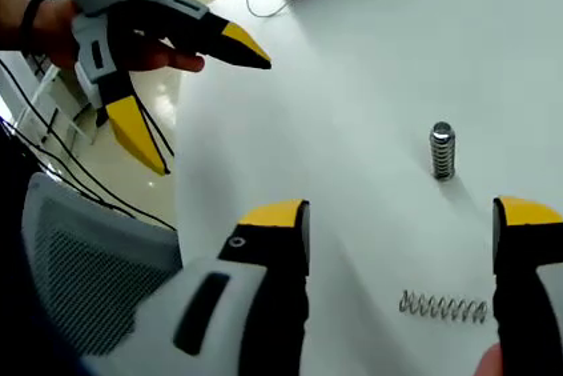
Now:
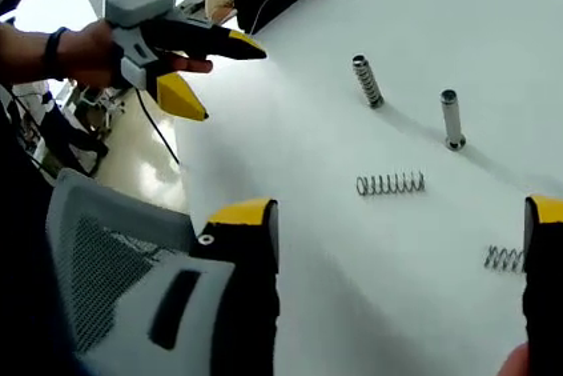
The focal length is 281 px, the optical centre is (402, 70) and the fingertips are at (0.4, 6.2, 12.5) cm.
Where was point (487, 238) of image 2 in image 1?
out of view
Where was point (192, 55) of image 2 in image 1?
[178, 47]
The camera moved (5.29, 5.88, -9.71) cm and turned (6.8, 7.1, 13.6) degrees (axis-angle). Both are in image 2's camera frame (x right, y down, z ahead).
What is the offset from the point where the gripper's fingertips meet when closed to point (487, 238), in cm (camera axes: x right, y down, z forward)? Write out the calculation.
In image 1: out of view, so can't triangulate
Depth by eye ~ 16.0 cm
Right of the camera ~ 5.8 cm
Down from the camera ~ 11.4 cm
Offset = (right, down, depth) - fingertips = (5.8, 11.4, 16.0) - (0.4, 6.2, 12.5) = (5.4, 5.2, 3.5) cm
Between the fingers? no
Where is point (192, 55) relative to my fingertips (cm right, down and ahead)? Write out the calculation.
In image 1: (178, 47)
Lens distortion: too large to triangulate
Depth by eye ~ 24.1 cm
Right of the camera ~ -22.6 cm
Down from the camera ~ -1.6 cm
Offset = (right, down, depth) - fingertips = (-22.6, -1.6, 24.1) - (0.4, 6.2, 12.5) = (-23.0, -7.8, 11.6) cm
Between the fingers? no
